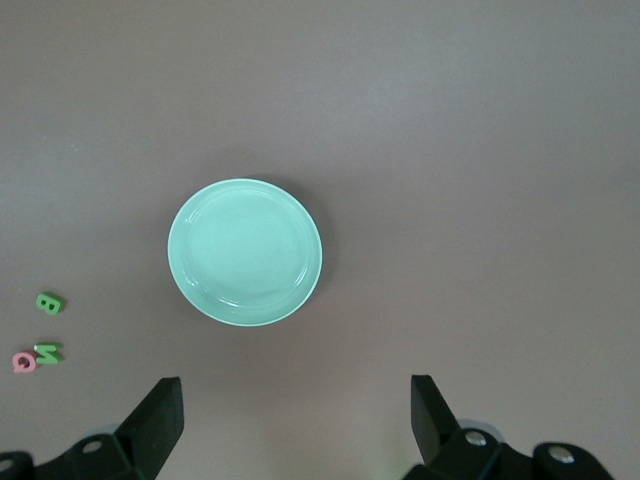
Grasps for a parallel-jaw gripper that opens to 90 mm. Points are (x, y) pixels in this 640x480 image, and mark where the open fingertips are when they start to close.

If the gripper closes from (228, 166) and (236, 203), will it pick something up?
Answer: Yes

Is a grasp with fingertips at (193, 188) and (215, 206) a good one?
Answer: Yes

